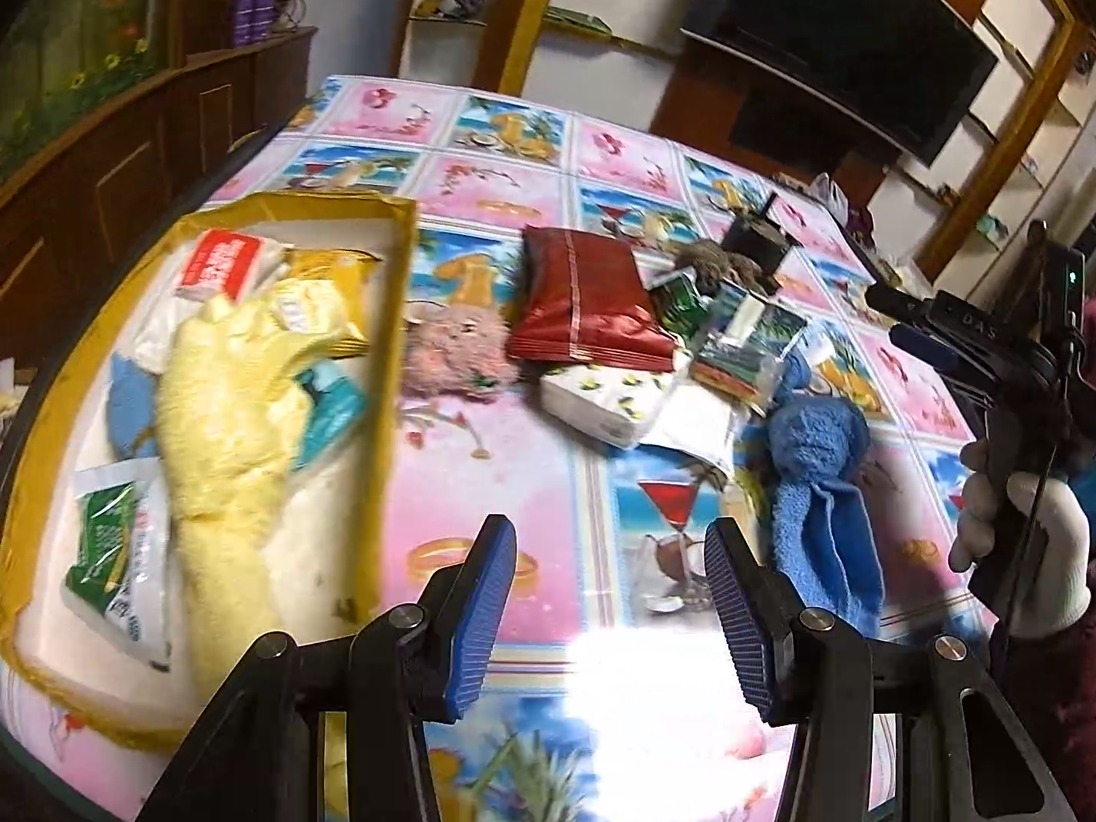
(1) To put the white tissue pack on the opposite side of the red-and-white packet at (219, 264) in the camera's view, should it be moved right or left? Answer in JSON.
Solution: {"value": "left"}
(2) If this photo were turned upside down, would the red-and-white packet at (219, 264) show up to the right or left of the white tissue pack? Answer in JSON.
Solution: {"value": "right"}
